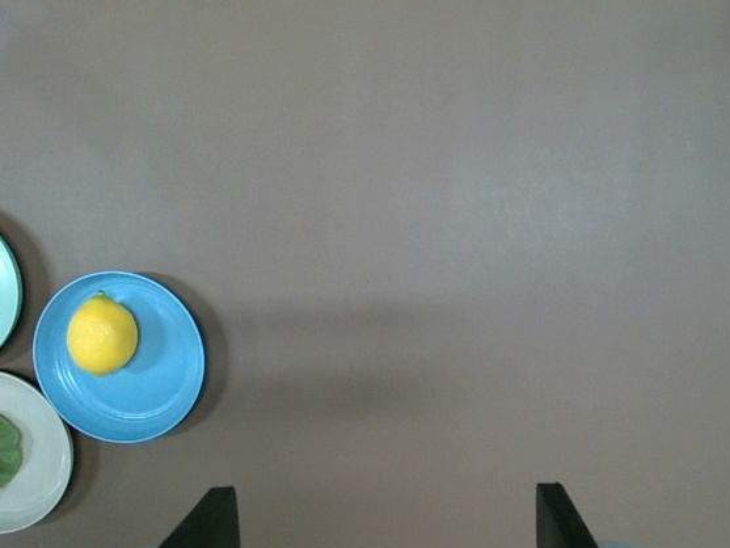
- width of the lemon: 76 millimeters
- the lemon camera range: 533 millimeters
